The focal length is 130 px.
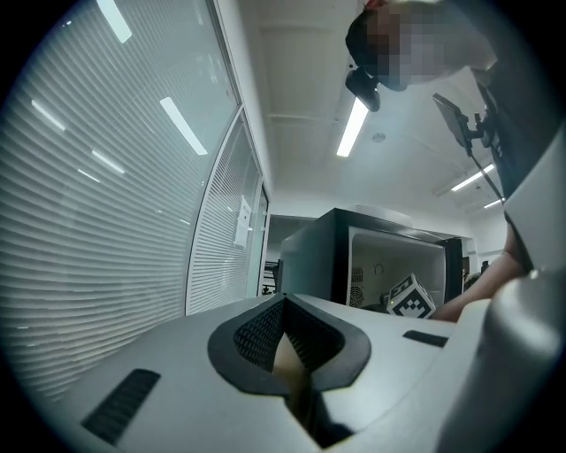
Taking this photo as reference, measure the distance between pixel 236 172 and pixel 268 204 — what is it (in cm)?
170.7

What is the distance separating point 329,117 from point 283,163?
57.97 inches

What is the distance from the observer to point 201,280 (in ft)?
2.284

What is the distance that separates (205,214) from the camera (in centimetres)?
72.7

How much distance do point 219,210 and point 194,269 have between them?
0.437 meters

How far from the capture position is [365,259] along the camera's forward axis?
1.310 ft

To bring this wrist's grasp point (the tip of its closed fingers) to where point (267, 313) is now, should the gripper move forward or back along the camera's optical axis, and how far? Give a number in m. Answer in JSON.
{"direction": "back", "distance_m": 0.026}

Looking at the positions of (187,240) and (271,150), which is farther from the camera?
(271,150)

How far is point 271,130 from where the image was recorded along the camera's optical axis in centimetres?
210.9

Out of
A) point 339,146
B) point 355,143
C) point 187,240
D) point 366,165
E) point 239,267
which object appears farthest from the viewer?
point 366,165

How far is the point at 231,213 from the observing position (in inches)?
42.47

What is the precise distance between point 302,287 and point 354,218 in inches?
5.84

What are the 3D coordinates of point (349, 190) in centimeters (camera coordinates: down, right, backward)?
(-92.9, 158.3, -292.4)

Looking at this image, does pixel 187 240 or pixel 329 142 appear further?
pixel 329 142

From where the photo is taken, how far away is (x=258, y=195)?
72.33 inches

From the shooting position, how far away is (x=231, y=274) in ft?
3.738

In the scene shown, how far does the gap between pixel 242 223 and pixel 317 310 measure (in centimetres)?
135.6

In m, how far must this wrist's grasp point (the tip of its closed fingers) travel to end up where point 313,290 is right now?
0.093

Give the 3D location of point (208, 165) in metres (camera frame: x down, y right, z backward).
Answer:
(-0.381, -0.444, -0.694)

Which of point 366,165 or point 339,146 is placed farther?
point 366,165

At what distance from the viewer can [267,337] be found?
0.080 metres

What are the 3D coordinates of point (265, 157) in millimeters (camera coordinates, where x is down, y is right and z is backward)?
(-1138, -273, -1963)

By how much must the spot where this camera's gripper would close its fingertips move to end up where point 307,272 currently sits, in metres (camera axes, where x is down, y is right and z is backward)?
(0.020, 0.033, -0.110)

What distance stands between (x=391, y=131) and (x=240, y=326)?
3226 millimetres

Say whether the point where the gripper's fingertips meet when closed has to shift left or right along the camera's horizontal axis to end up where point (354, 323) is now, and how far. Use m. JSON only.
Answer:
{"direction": "right", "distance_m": 0.032}

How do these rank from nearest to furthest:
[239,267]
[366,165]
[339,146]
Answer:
[239,267]
[339,146]
[366,165]

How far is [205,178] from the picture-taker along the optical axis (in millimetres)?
689
